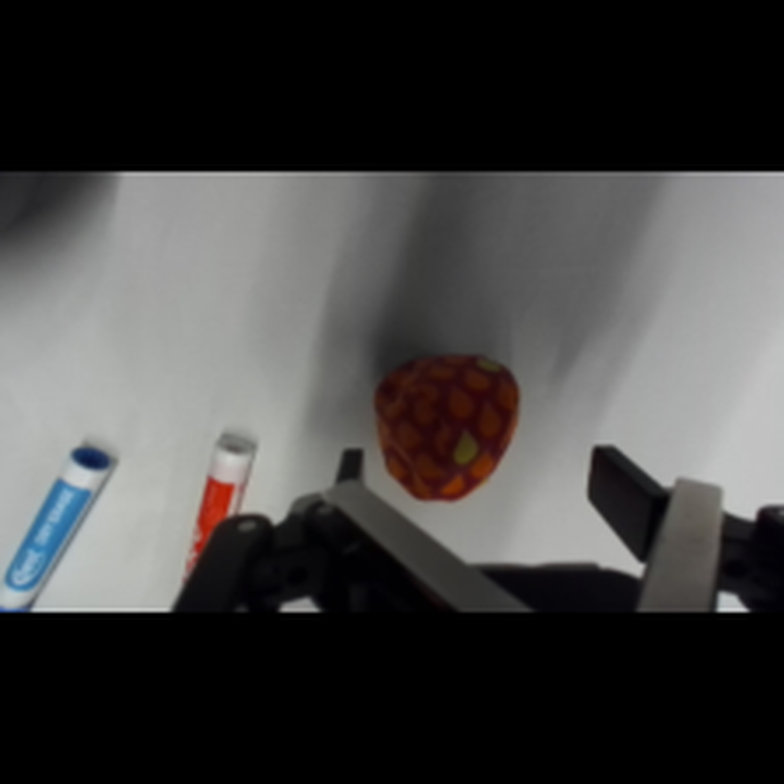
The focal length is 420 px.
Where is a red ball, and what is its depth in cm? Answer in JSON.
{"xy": [449, 425], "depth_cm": 15.8}
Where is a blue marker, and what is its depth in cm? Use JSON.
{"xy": [57, 526], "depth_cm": 19.9}
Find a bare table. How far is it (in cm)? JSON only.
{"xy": [211, 281], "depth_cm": 18.8}
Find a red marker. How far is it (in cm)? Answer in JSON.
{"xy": [222, 491], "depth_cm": 20.0}
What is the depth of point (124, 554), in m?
0.220
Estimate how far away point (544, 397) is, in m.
0.214
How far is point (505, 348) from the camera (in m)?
0.205
